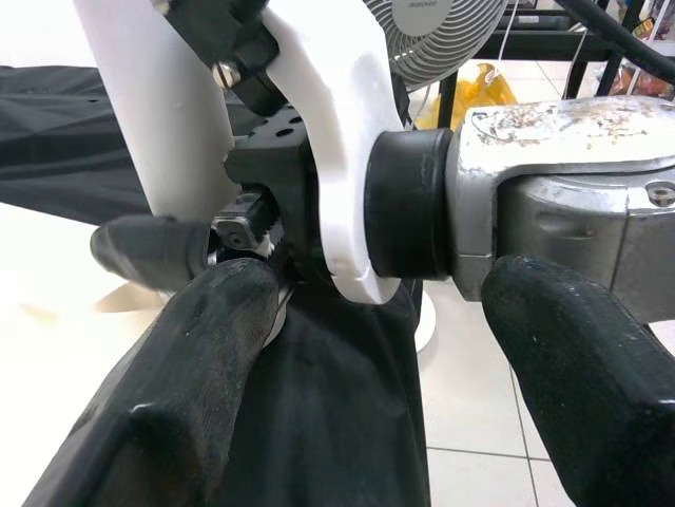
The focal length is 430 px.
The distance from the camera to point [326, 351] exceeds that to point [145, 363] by 13 centimetres.
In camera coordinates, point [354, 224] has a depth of 11 centimetres.
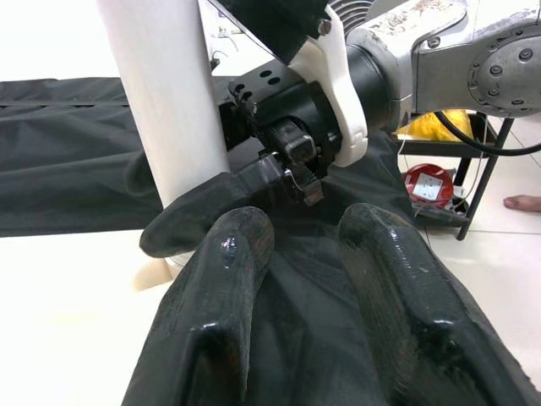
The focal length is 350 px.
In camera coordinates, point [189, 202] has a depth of 14 centimetres.
